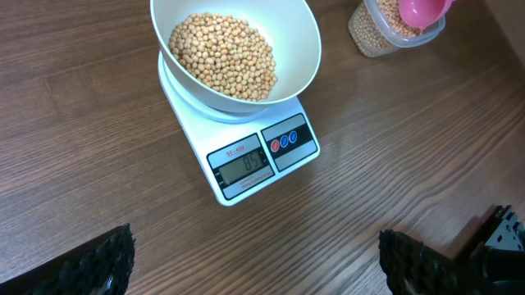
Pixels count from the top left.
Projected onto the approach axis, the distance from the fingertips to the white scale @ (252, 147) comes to 21 cm.
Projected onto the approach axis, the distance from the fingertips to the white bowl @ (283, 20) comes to 27 cm.
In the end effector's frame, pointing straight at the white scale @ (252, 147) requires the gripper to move down.
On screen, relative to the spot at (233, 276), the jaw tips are higher.
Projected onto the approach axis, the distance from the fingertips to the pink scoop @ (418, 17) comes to 36 cm.
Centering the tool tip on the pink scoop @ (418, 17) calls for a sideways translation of 23 cm to the right.
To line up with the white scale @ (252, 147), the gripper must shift left.
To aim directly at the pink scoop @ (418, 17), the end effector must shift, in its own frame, up.
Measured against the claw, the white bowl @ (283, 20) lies right.
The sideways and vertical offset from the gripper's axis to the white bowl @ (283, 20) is 2 cm to the right and 7 cm up.
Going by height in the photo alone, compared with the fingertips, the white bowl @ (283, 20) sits higher.
